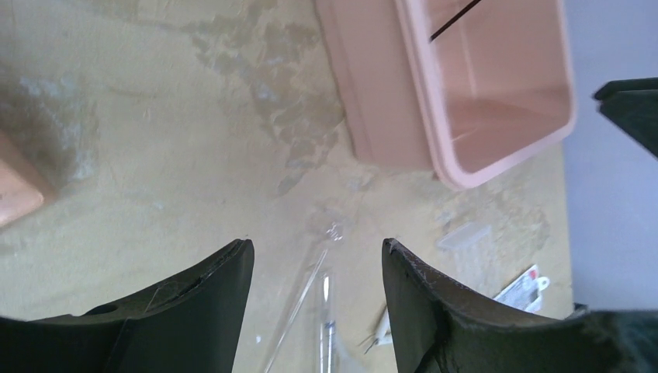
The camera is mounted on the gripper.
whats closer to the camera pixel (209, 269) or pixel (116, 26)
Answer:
Pixel (209, 269)
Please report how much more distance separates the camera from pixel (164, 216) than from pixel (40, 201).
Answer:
7 cm
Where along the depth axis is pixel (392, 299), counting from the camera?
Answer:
12 cm
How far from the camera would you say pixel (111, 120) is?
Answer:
25 cm
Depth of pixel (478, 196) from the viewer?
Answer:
49 cm
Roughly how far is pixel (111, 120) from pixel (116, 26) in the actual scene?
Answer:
7 cm
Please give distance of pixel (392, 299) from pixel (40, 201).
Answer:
22 cm
